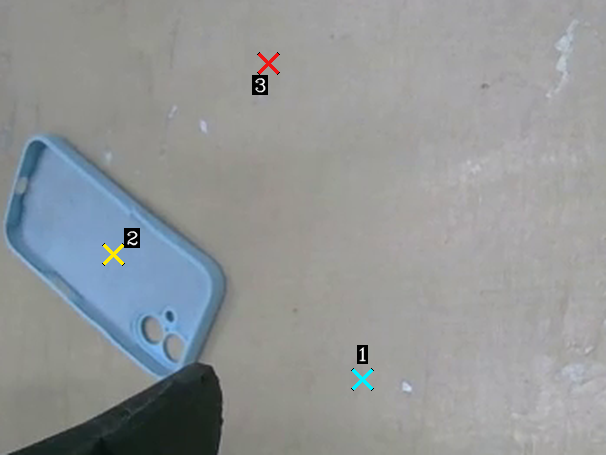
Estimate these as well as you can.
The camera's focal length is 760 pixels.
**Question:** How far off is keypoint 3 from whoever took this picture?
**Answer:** The depth is 37.0 centimetres.

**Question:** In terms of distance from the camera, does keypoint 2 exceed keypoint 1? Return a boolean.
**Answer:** True

